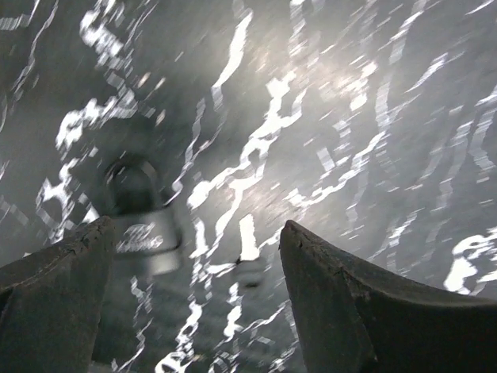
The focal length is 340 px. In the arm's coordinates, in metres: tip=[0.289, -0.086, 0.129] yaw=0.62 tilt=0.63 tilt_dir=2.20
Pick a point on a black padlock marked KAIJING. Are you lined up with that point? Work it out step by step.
Black padlock marked KAIJING: at (147, 230)
Spot straight below the gripper: (200, 173)
Error right in the image ≈ -0.036 m
Error up in the image ≈ -0.037 m
Image right, in the arm's axes = (cos(yaw), sin(yaw)) = (cos(0.62), sin(0.62)) = (0.814, 0.581)
Image up, in the arm's axes = (-sin(yaw), cos(yaw)) = (-0.581, 0.814)
Move = error right × image right + error up × image up = -0.036 × (0.814, 0.581) + (-0.037) × (-0.581, 0.814) = (-0.008, -0.051) m
Target = tip + move = (0.289, -0.086) + (-0.008, -0.051) = (0.281, -0.137) m
Distance to move = √((-0.008)² + (-0.051)²) = 0.052 m
Lined up (within 0.02 m)? 0.052 ≥ 0.02, so no
